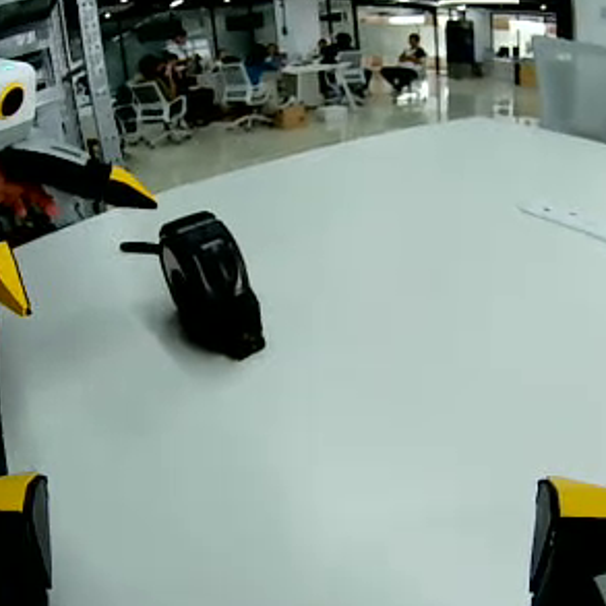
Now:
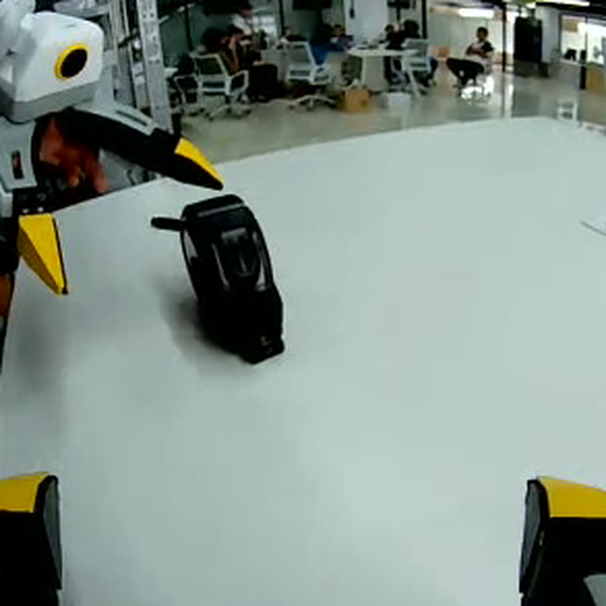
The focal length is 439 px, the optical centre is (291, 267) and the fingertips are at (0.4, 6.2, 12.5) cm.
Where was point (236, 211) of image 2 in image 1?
[212, 225]
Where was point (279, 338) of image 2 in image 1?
[260, 335]
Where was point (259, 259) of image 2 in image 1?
[237, 266]
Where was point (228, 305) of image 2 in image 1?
[211, 308]
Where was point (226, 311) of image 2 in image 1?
[210, 314]
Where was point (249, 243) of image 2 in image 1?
[227, 251]
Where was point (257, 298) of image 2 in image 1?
[237, 301]
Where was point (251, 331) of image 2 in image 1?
[234, 331]
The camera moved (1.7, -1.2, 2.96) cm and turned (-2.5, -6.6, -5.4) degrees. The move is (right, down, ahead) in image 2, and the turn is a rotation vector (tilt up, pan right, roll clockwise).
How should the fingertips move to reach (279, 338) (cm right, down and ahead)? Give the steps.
Match in image 1: (260, 335)
Lens distortion: small
Without the rotation = (260, 335) rotated by (2.5, 6.6, 5.4) degrees = (305, 315)
Parallax in x = 305 - 279 = 26 px
Pixels from centre = 305 - 291 = 14 px
Depth = (focal length * move right - pixels from centre * move ahead) / parallax = (439 * 1.7 - 14 * 2.96) / 26 = (746.3 - 41.44) / 26 = 704.86 / 26 = 27.1 cm
Right of the camera = (x - centre x) * depth / focal length = (279 - 291) * 27.1 / 439 = -0.7 cm
Down from the camera = (y - centre y) * depth / focal length = (338 - 267) * 27.1 / 439 = 4.4 cm
Offset = (right, down, depth) - fingertips = (-0.7, 4.4, 27.1) - (0.4, 6.2, 12.5) = (-1.1, -1.8, 14.6) cm
Between the fingers? no
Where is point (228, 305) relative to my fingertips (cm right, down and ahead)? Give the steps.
Match in image 1: (211, 308)
Lens distortion: small
Without the rotation = (211, 308) rotated by (2.5, 6.6, 5.4) degrees = (260, 283)
Parallax in x = 260 - 228 = 32 px
Pixels from centre = 260 - 291 = -31 px
Depth = (focal length * move right - pixels from centre * move ahead) / parallax = (439 * 1.7 - (-31) * 2.96) / 32 = (746.3 - (-91.76)) / 32 = 838.06 / 32 = 26.2 cm
Right of the camera = (x - centre x) * depth / focal length = (228 - 291) * 26.2 / 439 = -3.8 cm
Down from the camera = (y - centre y) * depth / focal length = (305 - 267) * 26.2 / 439 = 2.3 cm
Offset = (right, down, depth) - fingertips = (-3.8, 2.3, 26.2) - (0.4, 6.2, 12.5) = (-4.2, -3.9, 13.7) cm
Between the fingers? no
